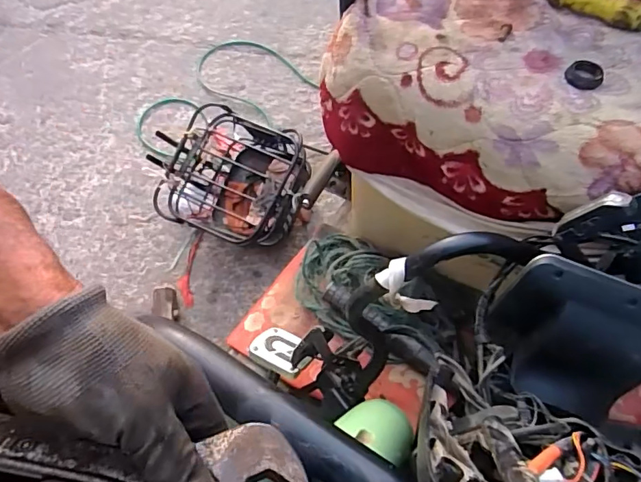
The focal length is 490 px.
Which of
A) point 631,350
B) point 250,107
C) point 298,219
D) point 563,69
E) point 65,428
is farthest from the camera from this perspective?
point 250,107

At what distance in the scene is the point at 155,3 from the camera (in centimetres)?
192.1

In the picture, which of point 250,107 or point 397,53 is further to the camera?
point 250,107

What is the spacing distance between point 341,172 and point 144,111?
3.022 feet

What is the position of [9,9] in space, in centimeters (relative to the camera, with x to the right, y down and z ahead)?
(-130.2, -97.2, 205.6)

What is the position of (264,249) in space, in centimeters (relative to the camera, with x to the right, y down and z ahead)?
(-14.8, 2.3, 129.3)

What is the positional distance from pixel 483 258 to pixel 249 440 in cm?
54.4

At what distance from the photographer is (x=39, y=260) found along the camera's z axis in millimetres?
247

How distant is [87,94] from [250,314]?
1.224 m

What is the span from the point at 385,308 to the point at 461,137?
334mm

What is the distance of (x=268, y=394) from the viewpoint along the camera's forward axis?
36.6cm

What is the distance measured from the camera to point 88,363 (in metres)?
0.232

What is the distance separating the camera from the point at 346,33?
59.5cm

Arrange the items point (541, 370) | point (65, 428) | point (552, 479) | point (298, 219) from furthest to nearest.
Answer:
1. point (298, 219)
2. point (541, 370)
3. point (552, 479)
4. point (65, 428)

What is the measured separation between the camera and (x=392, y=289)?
50.7 centimetres

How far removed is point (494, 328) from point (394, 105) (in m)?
0.272

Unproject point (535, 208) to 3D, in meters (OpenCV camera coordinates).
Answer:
(0.237, -0.036, 0.539)

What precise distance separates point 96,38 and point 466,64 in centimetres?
172.5

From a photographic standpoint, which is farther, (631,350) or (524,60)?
(524,60)

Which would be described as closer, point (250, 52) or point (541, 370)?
point (541, 370)

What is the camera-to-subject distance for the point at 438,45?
559mm

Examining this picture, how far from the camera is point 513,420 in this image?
427 mm

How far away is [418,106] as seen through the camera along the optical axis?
55.2cm
